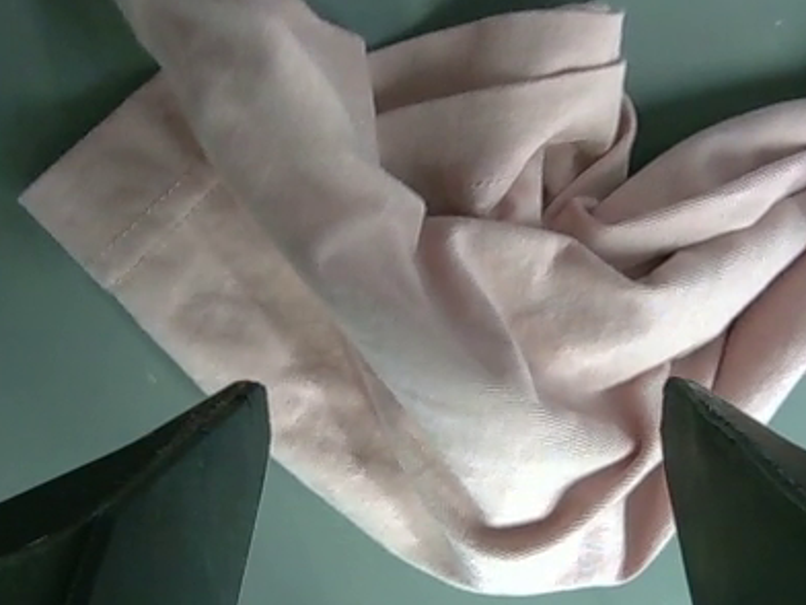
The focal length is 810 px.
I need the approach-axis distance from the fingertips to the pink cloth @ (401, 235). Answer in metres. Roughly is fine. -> about 0.02 metres
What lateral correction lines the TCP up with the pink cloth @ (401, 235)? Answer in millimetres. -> 11 millimetres left
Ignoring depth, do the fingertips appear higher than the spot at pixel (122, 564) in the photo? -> yes
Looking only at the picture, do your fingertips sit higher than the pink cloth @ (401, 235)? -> no
